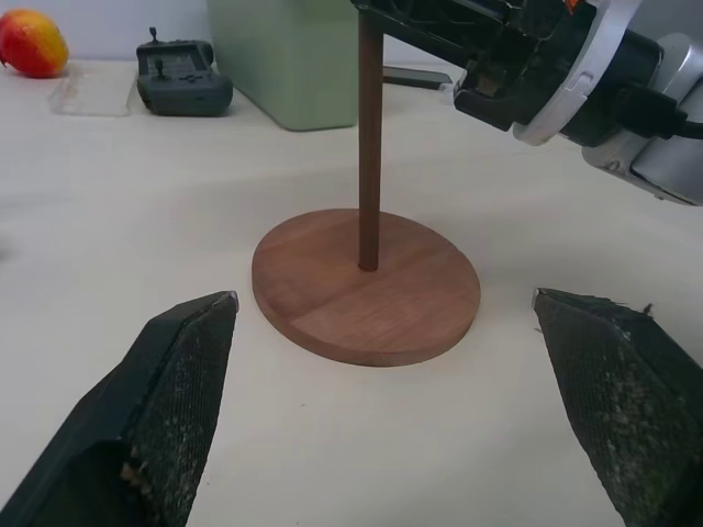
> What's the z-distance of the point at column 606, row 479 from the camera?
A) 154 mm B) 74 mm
B) 74 mm
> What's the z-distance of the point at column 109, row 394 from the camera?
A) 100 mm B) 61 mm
B) 61 mm
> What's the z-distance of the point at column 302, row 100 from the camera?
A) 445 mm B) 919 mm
A) 445 mm
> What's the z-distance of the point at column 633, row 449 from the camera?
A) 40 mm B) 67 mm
B) 67 mm
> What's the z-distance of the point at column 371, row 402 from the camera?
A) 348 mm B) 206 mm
B) 206 mm
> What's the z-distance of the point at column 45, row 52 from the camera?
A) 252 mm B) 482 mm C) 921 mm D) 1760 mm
B) 482 mm
